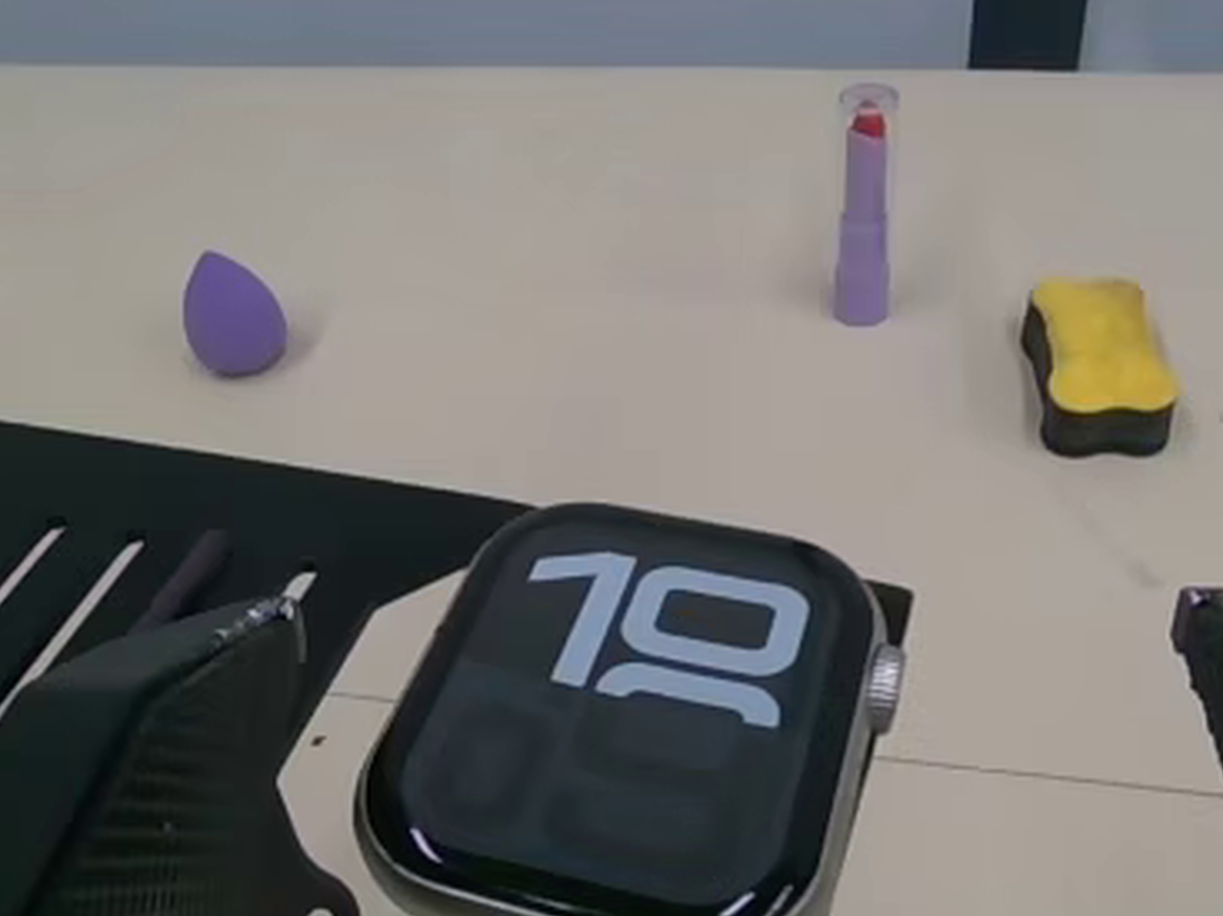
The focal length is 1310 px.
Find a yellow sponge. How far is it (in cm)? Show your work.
Pixel: (1101, 358)
Endpoints: (1031, 368), (1171, 368)
Apparent size = 1171 - 1031 = 140 px
Real size ≈ 4.0 cm
Depth = focal length · real size / apparent size = 1310 · 4.0 / 140 = 37.4 cm
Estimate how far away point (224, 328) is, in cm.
45.4
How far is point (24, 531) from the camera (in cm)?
14.1
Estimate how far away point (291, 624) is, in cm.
10.1
